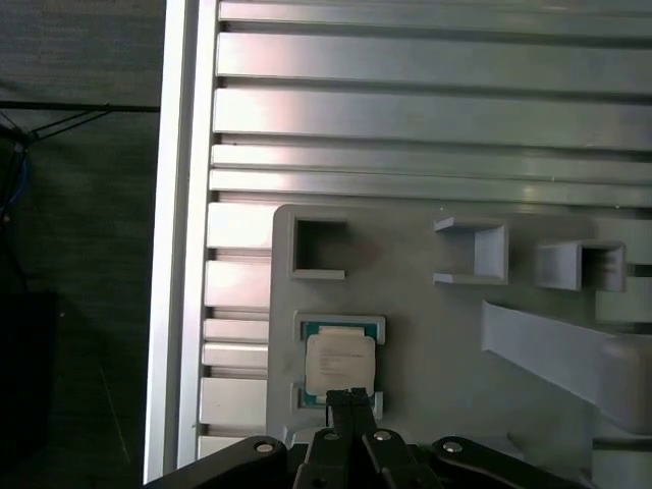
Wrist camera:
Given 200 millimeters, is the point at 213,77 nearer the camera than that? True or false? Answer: False
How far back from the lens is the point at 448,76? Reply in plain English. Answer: 280 millimeters, roughly.
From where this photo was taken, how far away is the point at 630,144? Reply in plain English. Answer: Approximately 278 millimeters.
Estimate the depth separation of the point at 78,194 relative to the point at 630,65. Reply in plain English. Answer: Approximately 865 millimeters.
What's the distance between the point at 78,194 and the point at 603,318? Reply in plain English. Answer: The distance is about 1262 millimeters.
